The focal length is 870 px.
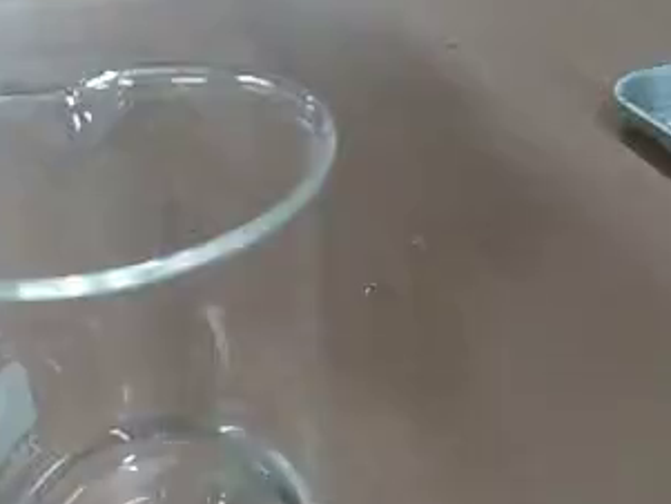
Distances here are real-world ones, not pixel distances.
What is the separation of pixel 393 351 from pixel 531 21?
0.917 ft

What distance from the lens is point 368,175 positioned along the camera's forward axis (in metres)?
0.328

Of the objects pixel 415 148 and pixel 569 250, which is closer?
pixel 569 250

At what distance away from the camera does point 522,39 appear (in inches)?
17.43

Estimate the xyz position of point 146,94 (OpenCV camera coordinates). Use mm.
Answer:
(-89, -74, 397)

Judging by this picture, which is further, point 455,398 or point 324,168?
point 324,168

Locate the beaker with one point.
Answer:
[112,362]

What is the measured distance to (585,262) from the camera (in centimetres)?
27.5

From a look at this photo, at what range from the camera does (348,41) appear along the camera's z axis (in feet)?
1.495

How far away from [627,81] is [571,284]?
122 millimetres

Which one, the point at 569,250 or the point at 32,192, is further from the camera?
the point at 569,250

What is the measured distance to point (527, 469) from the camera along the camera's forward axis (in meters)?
0.205

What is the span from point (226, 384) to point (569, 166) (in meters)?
0.170

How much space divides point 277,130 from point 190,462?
215mm

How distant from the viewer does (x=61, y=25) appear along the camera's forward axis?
20.16 inches

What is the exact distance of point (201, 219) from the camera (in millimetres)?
181

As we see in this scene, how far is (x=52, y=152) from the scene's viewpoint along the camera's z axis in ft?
0.561

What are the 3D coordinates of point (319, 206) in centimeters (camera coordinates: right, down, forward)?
(-0.6, -1.6, 30.9)
